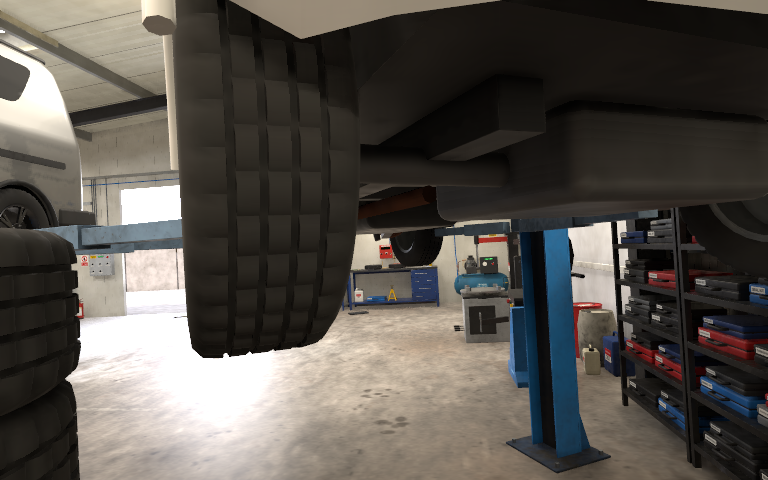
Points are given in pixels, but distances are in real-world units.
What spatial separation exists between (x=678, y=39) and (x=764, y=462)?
2.546 metres

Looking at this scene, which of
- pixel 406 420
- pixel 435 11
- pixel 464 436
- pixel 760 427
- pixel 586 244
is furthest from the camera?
pixel 586 244

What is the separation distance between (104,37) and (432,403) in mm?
7748

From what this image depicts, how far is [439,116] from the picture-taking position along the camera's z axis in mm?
859

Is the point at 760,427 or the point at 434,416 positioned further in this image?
the point at 434,416

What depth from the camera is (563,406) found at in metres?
2.903

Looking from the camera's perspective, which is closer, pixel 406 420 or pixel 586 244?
pixel 406 420

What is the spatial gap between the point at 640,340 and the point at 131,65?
30.681ft

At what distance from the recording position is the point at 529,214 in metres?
1.161

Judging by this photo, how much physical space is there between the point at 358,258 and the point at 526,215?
10.113 m

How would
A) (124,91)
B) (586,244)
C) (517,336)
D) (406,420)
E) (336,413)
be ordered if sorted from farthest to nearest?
(124,91) → (586,244) → (517,336) → (336,413) → (406,420)

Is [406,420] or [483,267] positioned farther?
[483,267]

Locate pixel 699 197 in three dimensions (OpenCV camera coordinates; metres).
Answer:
(0.639, -0.086, 0.959)

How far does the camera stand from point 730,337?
7.774ft

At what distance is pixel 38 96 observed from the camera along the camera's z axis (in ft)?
12.905

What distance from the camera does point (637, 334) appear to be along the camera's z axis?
3.560m

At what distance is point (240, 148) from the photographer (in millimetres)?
513

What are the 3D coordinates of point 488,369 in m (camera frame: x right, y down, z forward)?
(1.111, 1.376, 5.027)

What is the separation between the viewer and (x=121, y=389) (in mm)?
5049

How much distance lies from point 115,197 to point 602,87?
43.663 ft

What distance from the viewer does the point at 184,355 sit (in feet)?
21.796

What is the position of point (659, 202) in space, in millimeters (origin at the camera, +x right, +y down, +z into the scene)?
(570, -78, 978)

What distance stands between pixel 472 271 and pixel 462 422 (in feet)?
23.337
